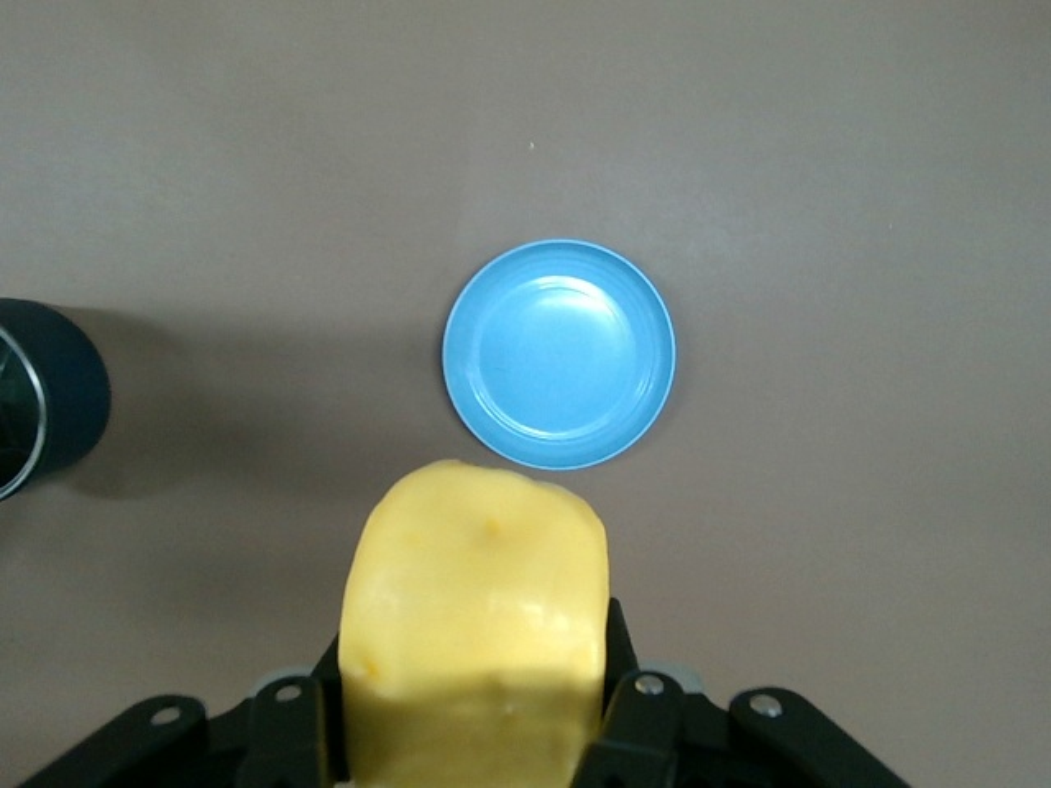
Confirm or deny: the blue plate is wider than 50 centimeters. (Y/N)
N
